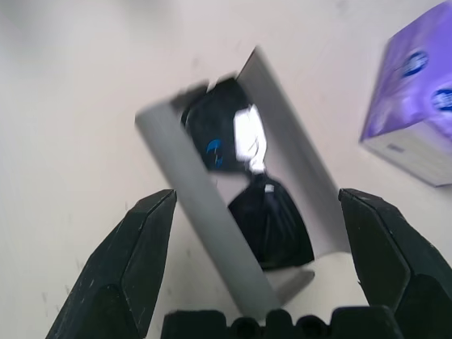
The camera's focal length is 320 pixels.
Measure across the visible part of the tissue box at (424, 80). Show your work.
True span ≈ 14.3 cm
Edge pixels: (424, 14), (424, 180)
Span in pixels = 180 - 14 = 166 px
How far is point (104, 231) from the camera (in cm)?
19.4
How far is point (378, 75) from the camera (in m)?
0.299
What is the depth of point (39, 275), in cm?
17.8
